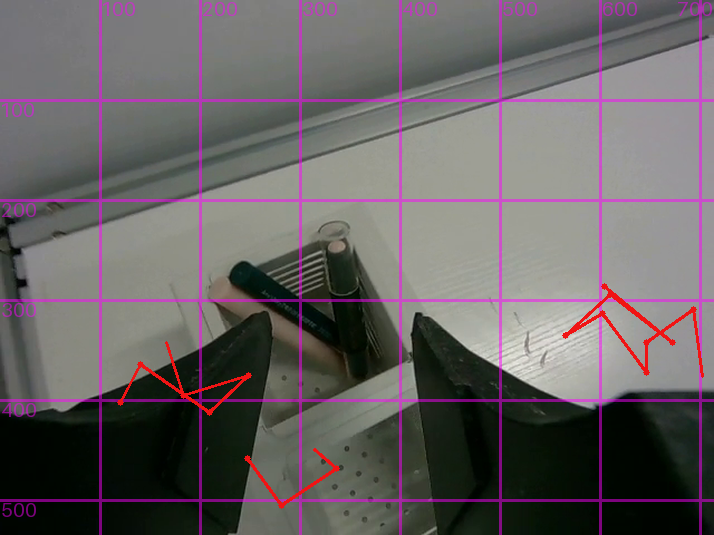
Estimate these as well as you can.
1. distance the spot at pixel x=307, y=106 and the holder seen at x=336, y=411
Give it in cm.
~31.5 centimetres.
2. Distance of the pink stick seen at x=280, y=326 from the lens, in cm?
~22.3 centimetres.
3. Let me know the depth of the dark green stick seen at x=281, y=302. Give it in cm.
~21.7 centimetres.
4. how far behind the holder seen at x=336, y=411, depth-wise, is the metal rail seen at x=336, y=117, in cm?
~21.9 centimetres.
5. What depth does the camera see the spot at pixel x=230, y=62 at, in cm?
~34.8 centimetres.
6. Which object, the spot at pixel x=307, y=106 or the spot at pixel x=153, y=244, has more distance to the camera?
The spot at pixel x=307, y=106.
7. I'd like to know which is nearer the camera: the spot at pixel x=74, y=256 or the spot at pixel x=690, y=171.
The spot at pixel x=74, y=256.
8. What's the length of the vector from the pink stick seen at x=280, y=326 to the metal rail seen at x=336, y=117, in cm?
~26.3 centimetres.
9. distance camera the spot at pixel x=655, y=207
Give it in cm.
~39.1 centimetres.
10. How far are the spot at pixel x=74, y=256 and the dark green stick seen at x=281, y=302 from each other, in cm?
~23.6 centimetres.
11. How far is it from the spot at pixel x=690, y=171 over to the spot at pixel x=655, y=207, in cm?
~5.8 centimetres.
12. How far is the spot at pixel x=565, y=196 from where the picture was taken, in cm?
~39.1 centimetres.
